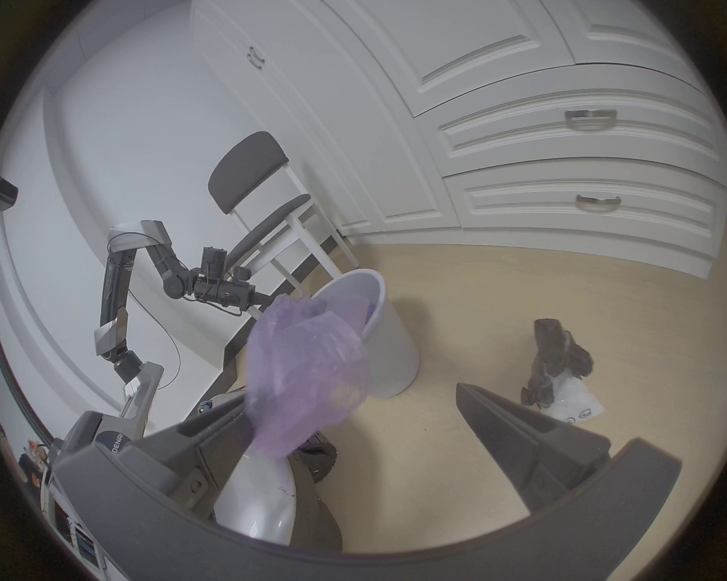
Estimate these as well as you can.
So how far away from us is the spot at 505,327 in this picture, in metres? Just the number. 0.383
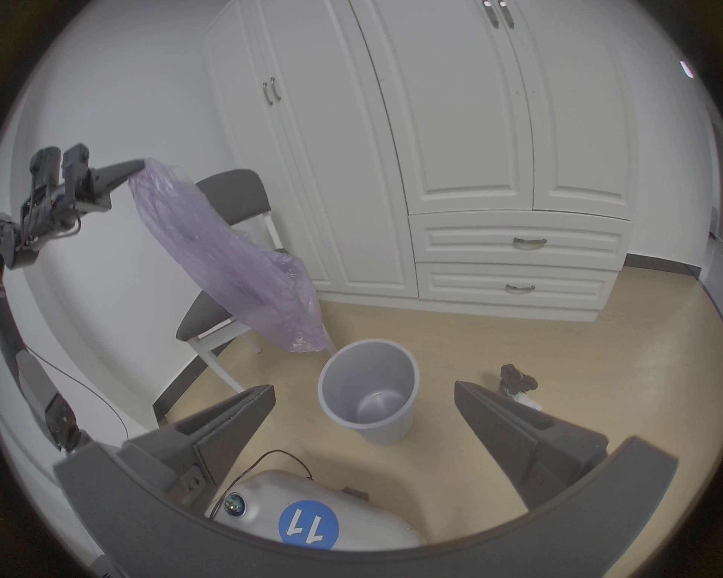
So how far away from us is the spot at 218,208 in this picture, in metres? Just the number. 0.593
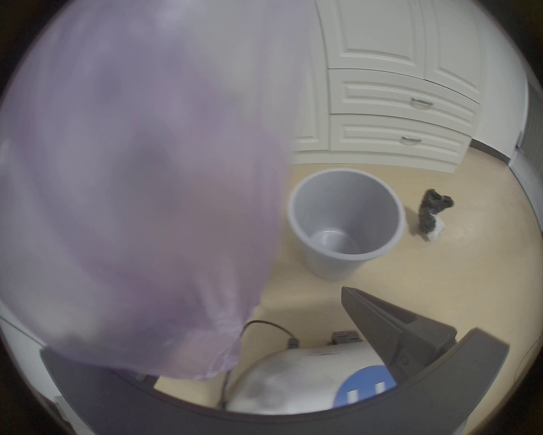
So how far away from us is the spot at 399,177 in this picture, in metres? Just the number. 0.557
